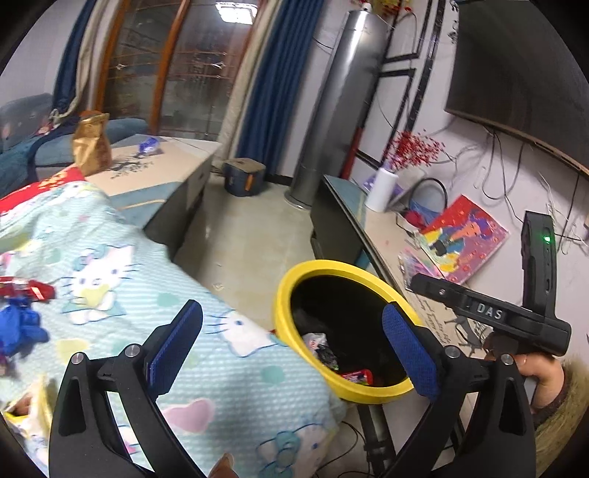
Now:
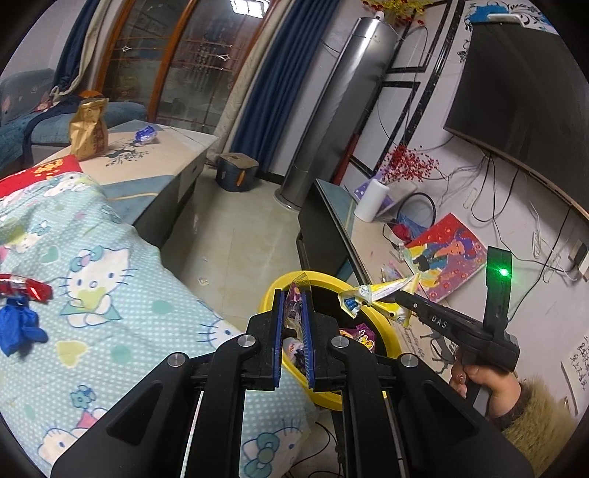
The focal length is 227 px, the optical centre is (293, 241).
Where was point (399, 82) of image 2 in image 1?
[396, 71]
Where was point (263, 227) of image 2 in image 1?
[275, 228]
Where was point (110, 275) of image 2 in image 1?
[114, 271]
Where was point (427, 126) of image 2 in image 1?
[428, 110]
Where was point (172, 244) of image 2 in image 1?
[184, 252]
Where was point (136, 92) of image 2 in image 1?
[136, 109]
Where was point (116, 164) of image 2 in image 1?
[122, 176]
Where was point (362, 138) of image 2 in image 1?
[365, 131]
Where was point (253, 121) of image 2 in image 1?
[255, 125]
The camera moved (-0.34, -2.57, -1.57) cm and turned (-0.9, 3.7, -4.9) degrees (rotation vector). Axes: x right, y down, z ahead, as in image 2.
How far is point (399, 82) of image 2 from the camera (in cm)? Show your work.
In image 1: (396, 71)
Lens distortion: too large to triangulate
Depth by eye ~ 124.0 cm
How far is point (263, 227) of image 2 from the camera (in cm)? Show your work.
In image 1: (275, 228)
Lens distortion: small
Corrected for the turn = (275, 228) rotated by (0.9, -3.7, 4.9) degrees = (261, 222)
Parallax in y = 222 - 227 = -5 px, too small to triangulate
Depth by eye ~ 150.0 cm
